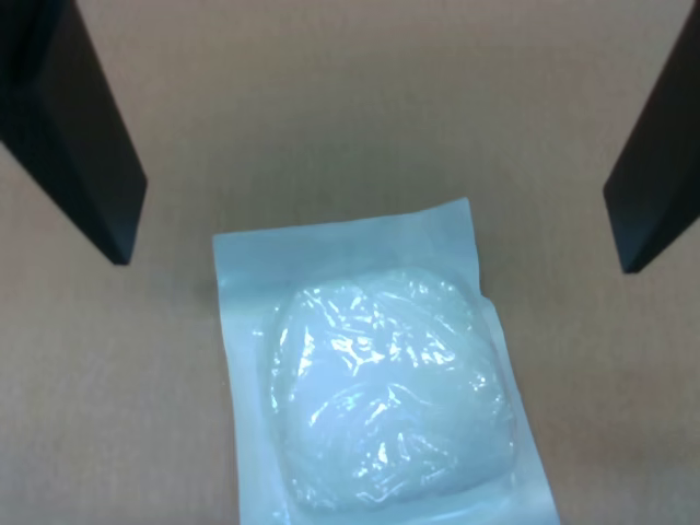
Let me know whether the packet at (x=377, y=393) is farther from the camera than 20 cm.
nope

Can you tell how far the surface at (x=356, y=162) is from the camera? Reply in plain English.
That's 19.6 cm.

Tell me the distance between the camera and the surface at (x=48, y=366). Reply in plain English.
Its depth is about 17.2 cm.

